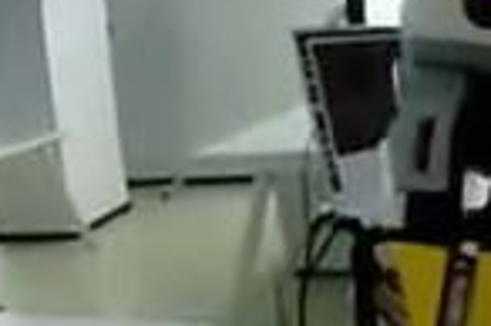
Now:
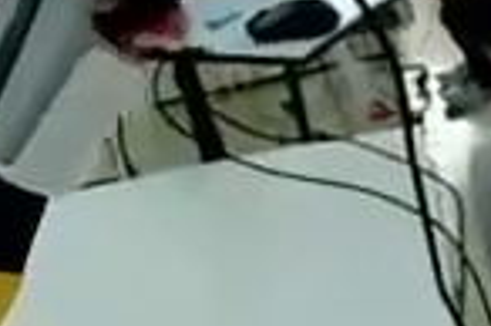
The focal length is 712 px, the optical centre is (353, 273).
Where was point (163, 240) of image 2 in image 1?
out of view
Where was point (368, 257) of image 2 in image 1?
out of view
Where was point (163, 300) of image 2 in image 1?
out of view
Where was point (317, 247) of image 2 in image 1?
out of view
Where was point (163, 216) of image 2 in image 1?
out of view
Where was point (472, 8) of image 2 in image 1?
out of view
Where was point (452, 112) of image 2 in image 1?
out of view
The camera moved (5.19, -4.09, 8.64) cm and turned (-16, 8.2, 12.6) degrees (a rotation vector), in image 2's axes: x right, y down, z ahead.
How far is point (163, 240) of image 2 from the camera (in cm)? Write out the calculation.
In image 1: out of view, so can't triangulate
Depth by eye ≈ 71.9 cm
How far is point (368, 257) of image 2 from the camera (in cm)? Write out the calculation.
In image 1: out of view, so can't triangulate
Depth by eye ≈ 62.6 cm
